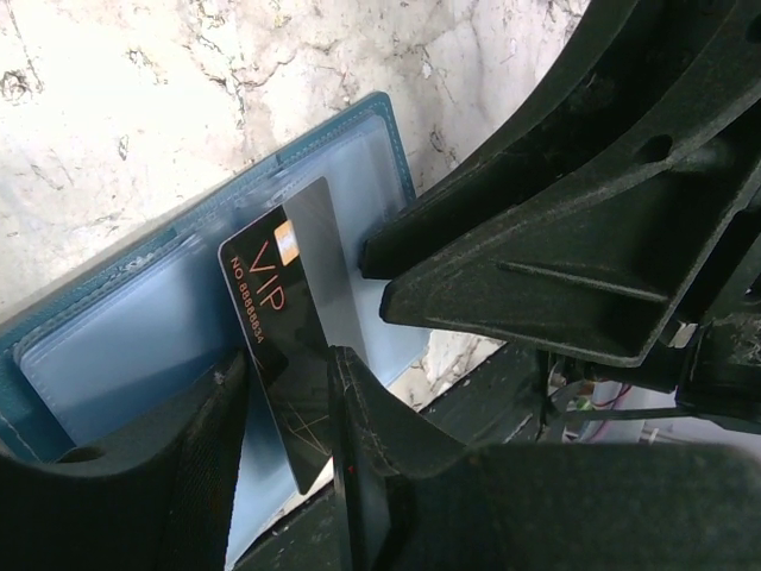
State the distance between the gripper fingertips and the black card seen at <260, 252>. Tell me briefly.
Answer: Around 3.1 centimetres, I'd say.
